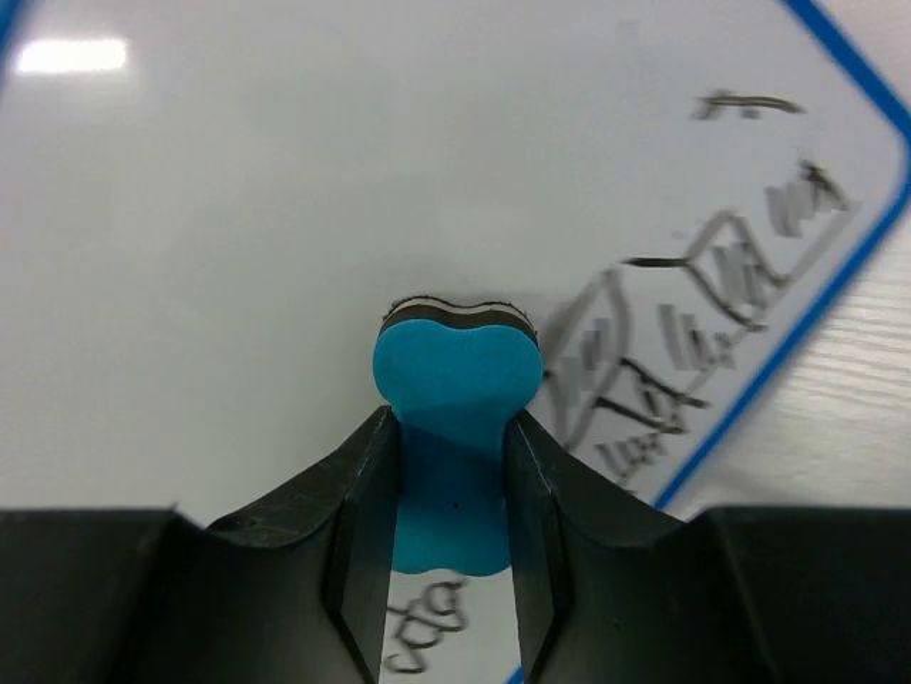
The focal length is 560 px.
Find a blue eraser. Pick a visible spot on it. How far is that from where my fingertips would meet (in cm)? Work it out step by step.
Where the fingertips would meet: pixel (441, 411), depth ≈ 14.9 cm
Blue eraser: pixel (457, 369), depth ≈ 12.7 cm
Forward = object depth - fingertip depth = 12.7 - 14.9 = -2.2 cm
Right of the fingertips ≈ 0.4 cm
Down from the fingertips ≈ -1.2 cm
Straight-line distance = √(forward² + right² + down²) = √((-2.2)² + 0.4² + (-1.2)²) = 2.5 cm
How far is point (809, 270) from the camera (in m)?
0.17
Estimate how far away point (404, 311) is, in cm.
13.1
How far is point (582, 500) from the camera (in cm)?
8.3
